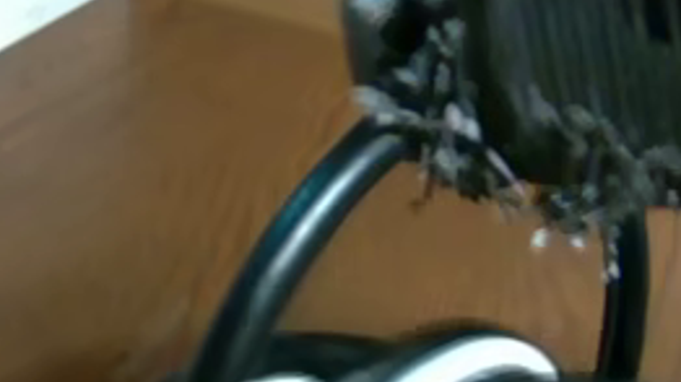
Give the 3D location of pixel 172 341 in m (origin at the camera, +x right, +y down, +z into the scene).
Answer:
(-0.097, 0.087, 0.477)

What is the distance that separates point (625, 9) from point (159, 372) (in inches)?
16.36

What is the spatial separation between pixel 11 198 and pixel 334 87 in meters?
0.339

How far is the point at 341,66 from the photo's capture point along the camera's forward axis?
848 millimetres

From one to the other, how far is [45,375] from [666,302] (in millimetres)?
411

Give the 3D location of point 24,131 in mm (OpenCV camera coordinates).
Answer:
(-249, -49, 646)

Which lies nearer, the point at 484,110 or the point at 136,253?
the point at 484,110

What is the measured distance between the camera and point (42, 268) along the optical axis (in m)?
0.509

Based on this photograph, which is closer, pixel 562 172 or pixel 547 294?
pixel 562 172

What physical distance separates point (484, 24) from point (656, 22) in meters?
0.016

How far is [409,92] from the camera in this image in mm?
73

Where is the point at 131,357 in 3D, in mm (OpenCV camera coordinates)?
(-118, 93, 460)

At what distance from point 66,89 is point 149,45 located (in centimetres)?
12.7

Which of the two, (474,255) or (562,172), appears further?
(474,255)

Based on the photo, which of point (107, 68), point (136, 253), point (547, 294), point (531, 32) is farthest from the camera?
point (107, 68)

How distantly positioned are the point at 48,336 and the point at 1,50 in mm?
392

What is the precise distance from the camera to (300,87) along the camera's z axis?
0.793 meters

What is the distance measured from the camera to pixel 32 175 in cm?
59.5

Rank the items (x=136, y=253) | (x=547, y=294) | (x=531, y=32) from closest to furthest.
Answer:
(x=531, y=32)
(x=136, y=253)
(x=547, y=294)

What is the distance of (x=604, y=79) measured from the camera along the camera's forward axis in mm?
72

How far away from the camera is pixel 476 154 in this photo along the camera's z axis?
0.074 metres

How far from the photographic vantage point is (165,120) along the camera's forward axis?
698mm

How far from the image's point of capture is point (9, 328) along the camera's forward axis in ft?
1.501
